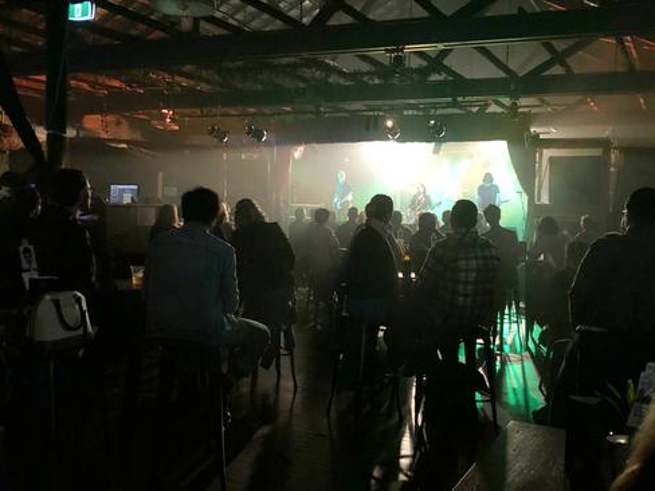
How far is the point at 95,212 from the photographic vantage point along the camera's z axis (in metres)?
6.65

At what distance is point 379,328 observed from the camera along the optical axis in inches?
181

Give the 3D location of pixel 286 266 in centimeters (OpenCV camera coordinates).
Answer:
(-31, 16, 485)

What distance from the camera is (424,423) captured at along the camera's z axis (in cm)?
421

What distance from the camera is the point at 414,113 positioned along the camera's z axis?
13.5 m

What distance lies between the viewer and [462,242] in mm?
3992

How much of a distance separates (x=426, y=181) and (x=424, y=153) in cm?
93

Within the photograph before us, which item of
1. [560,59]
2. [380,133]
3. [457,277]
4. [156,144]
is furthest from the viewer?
[156,144]

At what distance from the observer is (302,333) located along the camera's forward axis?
746 cm

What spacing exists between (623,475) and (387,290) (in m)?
3.22

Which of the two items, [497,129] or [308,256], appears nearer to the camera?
[308,256]

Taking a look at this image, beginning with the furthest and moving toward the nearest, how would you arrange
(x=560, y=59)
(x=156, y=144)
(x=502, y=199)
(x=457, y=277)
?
(x=502, y=199) → (x=156, y=144) → (x=560, y=59) → (x=457, y=277)

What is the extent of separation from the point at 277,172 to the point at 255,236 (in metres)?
11.9

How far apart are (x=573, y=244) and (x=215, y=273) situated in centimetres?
360

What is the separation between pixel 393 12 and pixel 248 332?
8.87 meters

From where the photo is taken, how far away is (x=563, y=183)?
1023 cm

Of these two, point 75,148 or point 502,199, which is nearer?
point 75,148

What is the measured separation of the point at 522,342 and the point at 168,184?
36.7ft

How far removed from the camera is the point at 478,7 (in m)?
5.61

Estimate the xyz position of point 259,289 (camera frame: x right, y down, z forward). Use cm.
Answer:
(-50, 33, 477)

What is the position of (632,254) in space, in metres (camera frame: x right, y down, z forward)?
(1.50, 0.04, 3.06)

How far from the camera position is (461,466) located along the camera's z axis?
11.8ft

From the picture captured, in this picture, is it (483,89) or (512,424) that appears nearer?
(512,424)
